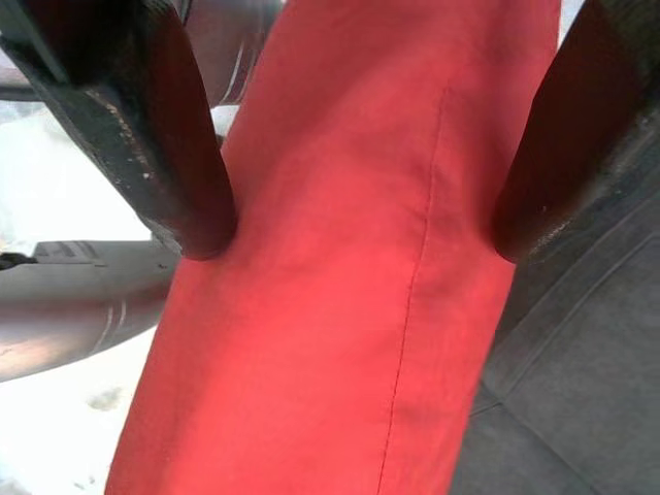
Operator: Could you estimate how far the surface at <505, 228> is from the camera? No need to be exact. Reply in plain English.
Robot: The surface at <505, 228> appears at a camera distance of 84 mm.
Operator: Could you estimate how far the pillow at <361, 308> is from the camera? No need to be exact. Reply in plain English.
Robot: The pillow at <361, 308> appears at a camera distance of 88 mm.
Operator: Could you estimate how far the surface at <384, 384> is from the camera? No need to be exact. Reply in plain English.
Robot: The surface at <384, 384> appears at a camera distance of 89 mm.
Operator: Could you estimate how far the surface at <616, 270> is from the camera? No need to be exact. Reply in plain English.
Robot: The surface at <616, 270> appears at a camera distance of 447 mm.
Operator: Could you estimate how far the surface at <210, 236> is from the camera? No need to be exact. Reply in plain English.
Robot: The surface at <210, 236> appears at a camera distance of 85 mm.
